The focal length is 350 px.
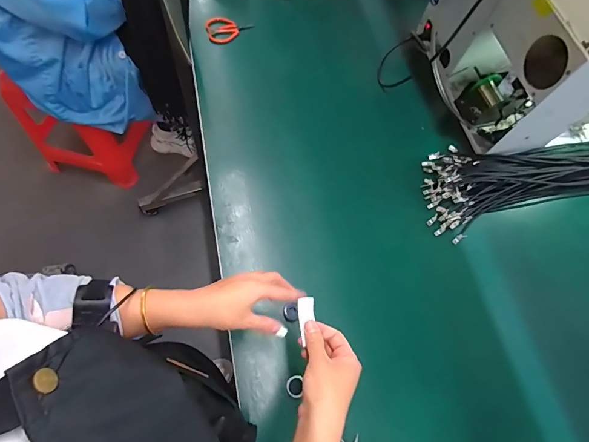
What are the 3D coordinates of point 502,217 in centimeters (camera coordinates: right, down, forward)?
(41.8, -0.8, 73.8)

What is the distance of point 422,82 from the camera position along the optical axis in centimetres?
86.9

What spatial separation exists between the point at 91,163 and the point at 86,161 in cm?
2.7

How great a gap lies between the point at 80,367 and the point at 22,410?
0.047 m

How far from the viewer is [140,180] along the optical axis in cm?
146.4

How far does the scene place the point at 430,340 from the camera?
628 millimetres

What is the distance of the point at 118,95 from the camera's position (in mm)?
1035

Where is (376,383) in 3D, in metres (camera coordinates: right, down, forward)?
(0.139, 0.280, 0.627)

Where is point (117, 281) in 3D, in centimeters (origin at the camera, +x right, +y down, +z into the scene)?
(-20.4, 6.9, 39.3)

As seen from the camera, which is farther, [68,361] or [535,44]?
[535,44]

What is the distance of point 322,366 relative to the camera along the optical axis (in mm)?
383

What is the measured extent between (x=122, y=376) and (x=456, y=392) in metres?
0.528

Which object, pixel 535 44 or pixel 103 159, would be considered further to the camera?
pixel 103 159

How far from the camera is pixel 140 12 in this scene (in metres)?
0.802

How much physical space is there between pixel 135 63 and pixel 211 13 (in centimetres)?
26.5

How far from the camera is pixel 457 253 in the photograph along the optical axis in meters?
0.698

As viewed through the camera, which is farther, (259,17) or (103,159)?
(103,159)

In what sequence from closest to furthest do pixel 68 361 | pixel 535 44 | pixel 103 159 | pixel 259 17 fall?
pixel 68 361 < pixel 535 44 < pixel 259 17 < pixel 103 159

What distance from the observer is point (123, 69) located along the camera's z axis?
3.180 feet

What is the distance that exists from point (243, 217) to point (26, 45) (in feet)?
2.506

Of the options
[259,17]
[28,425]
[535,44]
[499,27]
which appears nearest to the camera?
[28,425]

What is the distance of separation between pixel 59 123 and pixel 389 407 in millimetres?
1412

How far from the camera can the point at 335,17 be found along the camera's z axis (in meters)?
0.896
